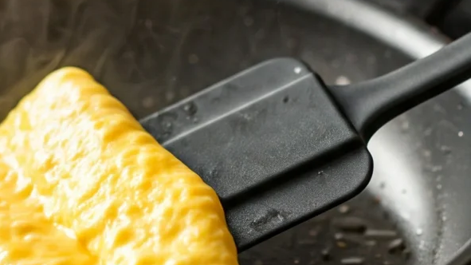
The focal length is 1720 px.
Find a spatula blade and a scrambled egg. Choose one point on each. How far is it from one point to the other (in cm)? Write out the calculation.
Spatula blade: at (267, 147), depth ≈ 52.6 cm
Scrambled egg: at (5, 243), depth ≈ 51.4 cm
Offset across the image ≈ 8.4 cm
Depth offset = 52.6 - 51.4 = 1.2 cm
Straight-line distance = √(offset across the image² + depth offset²) = √(8.4² + 1.2²) = 8.5 cm
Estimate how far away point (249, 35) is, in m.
0.602
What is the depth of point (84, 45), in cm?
61.3
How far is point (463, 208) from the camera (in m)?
0.534
